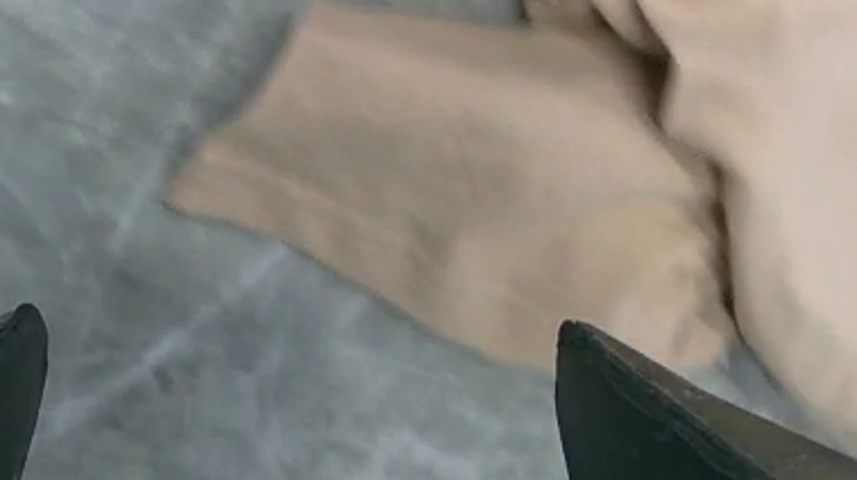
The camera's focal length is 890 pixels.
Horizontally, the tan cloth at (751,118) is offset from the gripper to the right.
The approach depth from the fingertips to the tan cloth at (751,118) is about 9.8 cm.
